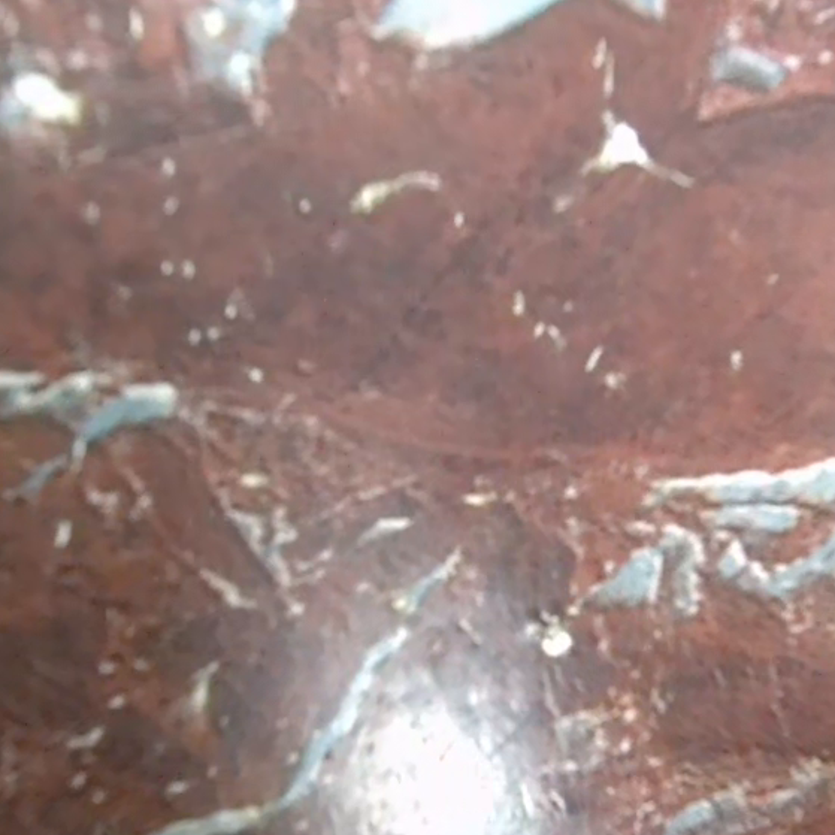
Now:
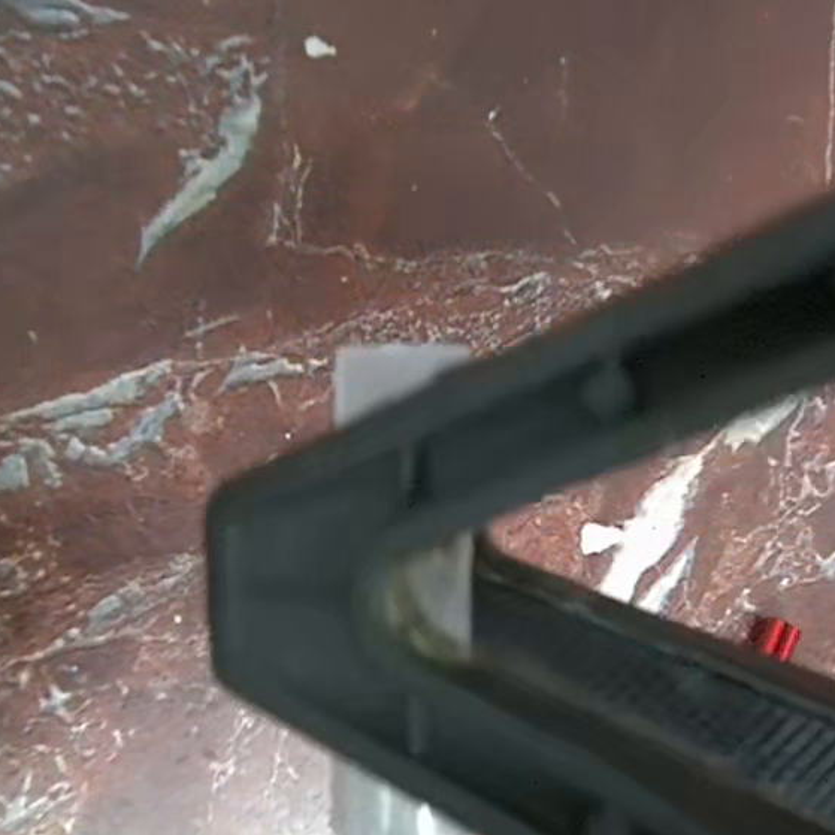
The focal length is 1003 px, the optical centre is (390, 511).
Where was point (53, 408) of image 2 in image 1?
[724, 487]
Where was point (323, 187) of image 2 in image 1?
out of view
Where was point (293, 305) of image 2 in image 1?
out of view
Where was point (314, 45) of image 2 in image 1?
out of view
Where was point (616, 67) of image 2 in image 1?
out of view
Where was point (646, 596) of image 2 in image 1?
out of view
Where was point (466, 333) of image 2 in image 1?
out of view
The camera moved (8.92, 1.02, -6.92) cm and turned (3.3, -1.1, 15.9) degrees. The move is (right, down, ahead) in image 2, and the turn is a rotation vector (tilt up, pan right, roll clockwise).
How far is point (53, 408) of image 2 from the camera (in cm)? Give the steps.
Same point in image 1: (724, 487)
Lens distortion: small
Corrected for the turn = (724, 487) rotated by (-3.3, 1.1, -15.9) degrees = (733, 450)
Disparity in x = 733 - 53 = 680 px
Pixels from centre = 733 - 390 = 343 px
Depth = (focal length * move right - pixels from centre * move ahead) / disparity = (1003 * 8.92 - 343 * (-6.92)) / 680 = (8946.76 - (-2373.56)) / 680 = 11320.32 / 680 = 16.6 cm
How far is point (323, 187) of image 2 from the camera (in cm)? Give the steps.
Same point in image 1: out of view, so can't triangulate
Depth ~ 17.9 cm
